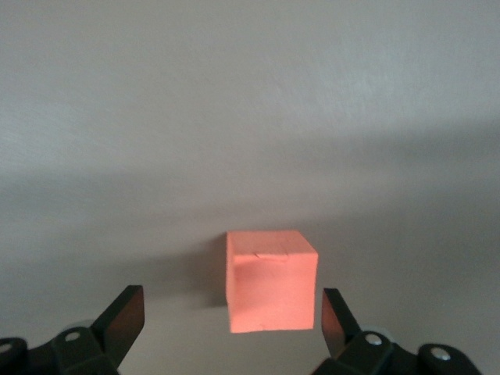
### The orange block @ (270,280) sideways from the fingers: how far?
Right 2.3 cm

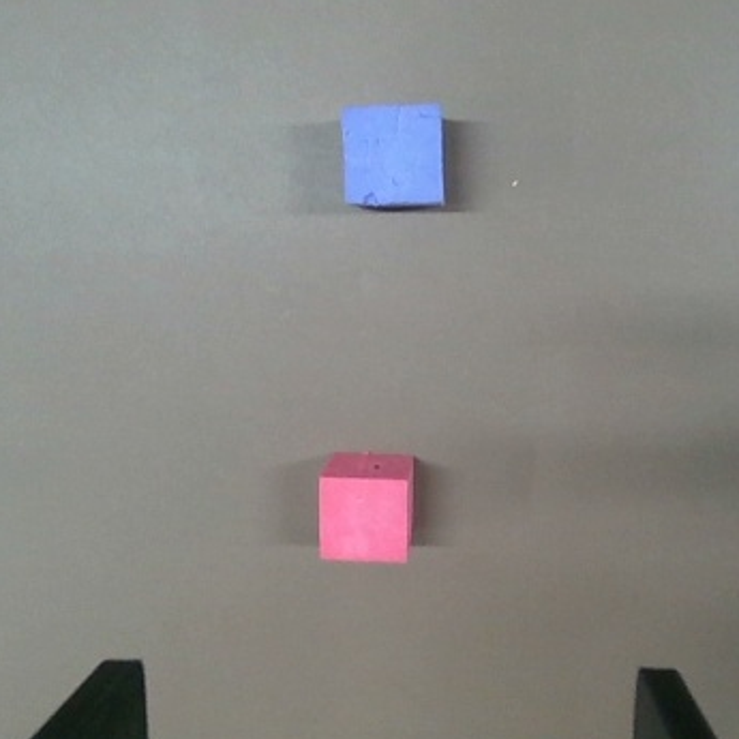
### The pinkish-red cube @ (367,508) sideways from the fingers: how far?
Left 4.2 cm

